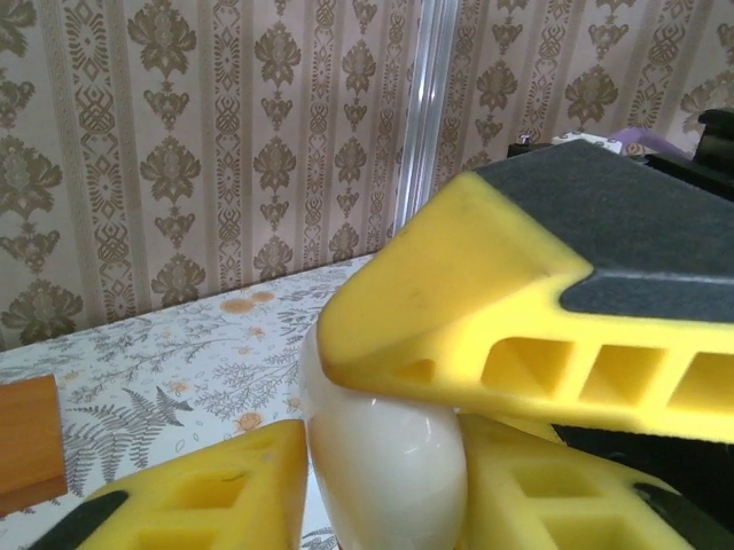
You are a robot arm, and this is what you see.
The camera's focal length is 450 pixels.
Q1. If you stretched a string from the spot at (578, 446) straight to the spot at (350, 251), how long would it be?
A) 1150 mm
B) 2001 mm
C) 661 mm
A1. C

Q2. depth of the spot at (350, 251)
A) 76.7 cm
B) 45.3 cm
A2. A

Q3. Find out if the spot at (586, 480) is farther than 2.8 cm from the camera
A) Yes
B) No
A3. A

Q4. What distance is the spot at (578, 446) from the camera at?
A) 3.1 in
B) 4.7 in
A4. B

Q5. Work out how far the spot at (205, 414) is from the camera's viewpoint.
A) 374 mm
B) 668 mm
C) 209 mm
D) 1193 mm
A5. A

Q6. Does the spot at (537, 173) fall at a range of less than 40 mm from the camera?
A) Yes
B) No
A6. B

